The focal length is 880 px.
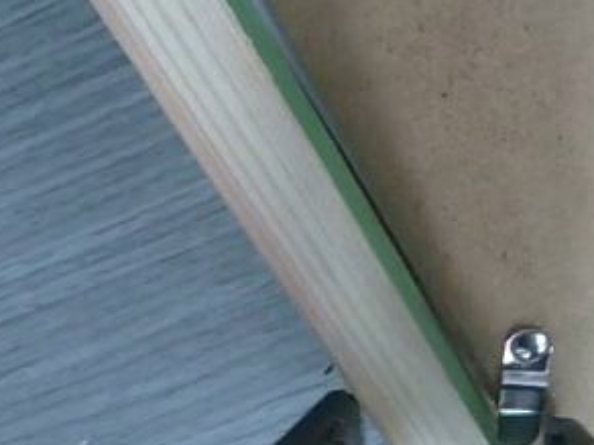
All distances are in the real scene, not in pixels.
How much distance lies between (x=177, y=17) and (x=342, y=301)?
4.5 cm

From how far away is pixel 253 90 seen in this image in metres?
0.116

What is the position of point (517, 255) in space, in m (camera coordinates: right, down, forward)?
(0.035, 0.005, 0.135)

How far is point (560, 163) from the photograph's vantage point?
0.126 metres

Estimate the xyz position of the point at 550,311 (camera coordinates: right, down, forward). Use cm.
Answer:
(4.1, 1.4, 13.9)

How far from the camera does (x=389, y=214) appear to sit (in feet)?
0.439

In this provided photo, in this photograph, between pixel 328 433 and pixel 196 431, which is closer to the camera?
pixel 328 433

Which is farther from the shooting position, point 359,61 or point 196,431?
point 196,431

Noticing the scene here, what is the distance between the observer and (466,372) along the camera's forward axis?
0.143m

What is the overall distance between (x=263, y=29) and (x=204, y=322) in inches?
2.31

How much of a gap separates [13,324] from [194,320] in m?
0.031

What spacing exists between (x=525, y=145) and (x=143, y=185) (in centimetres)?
6.1

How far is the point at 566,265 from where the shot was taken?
13.5cm

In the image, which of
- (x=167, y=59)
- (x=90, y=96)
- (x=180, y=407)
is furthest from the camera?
(x=180, y=407)

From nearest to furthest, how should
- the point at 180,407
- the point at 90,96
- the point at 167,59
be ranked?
1. the point at 167,59
2. the point at 90,96
3. the point at 180,407

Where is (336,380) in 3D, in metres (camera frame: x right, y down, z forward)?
(0.007, 0.029, 0.161)

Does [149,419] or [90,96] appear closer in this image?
[90,96]

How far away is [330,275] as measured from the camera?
12.8 cm

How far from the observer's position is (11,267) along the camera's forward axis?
0.515 feet

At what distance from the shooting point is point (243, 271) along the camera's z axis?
152 millimetres

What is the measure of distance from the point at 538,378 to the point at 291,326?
0.044 m

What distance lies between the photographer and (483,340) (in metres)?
0.143
